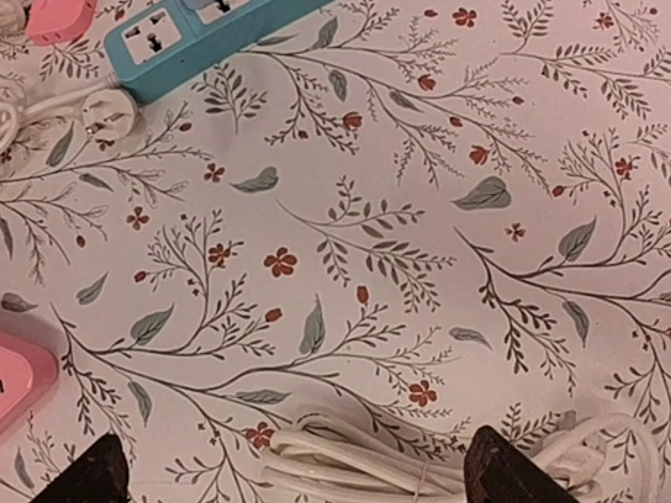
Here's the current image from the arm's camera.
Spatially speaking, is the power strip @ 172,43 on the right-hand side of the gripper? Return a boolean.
False
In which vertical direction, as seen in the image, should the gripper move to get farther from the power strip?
Down
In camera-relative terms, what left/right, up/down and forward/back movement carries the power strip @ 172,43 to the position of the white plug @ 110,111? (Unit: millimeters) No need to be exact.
38 mm left; 43 mm down; 2 mm back
